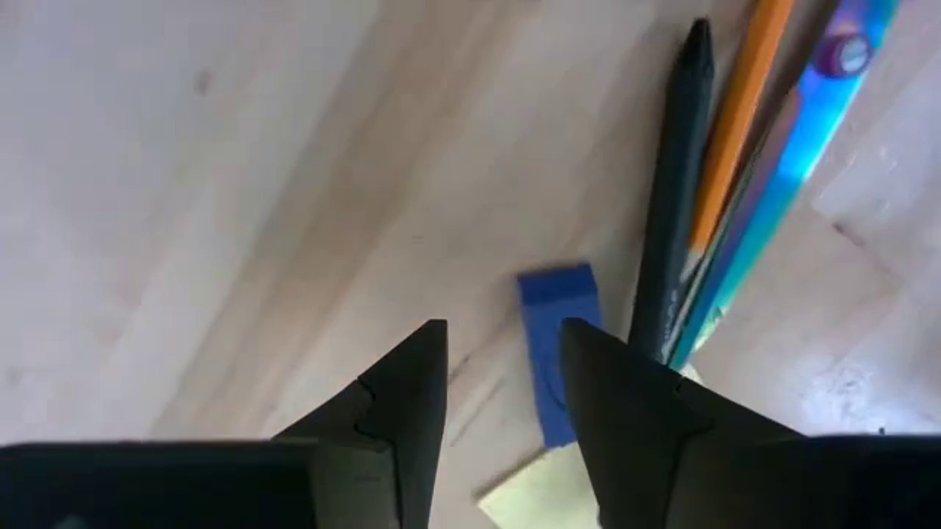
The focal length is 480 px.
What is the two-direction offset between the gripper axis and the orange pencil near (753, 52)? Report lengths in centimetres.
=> right 5.5, then up 6.3
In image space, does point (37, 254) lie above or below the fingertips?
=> above
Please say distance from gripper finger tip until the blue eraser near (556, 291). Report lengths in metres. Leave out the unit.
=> 0.020
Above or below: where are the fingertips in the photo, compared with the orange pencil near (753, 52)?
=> below
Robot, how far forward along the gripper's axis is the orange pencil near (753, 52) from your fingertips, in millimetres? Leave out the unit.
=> 23
